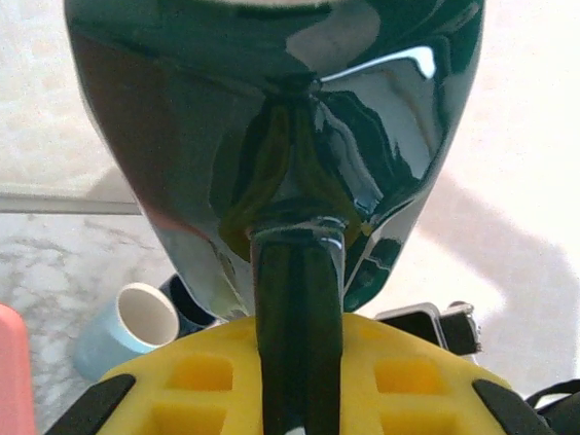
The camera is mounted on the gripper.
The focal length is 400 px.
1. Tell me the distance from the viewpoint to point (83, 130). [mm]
536
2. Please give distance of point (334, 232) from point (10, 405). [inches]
18.2
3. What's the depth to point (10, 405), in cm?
39.4
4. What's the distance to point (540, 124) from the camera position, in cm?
59.7
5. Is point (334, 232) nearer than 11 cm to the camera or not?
yes
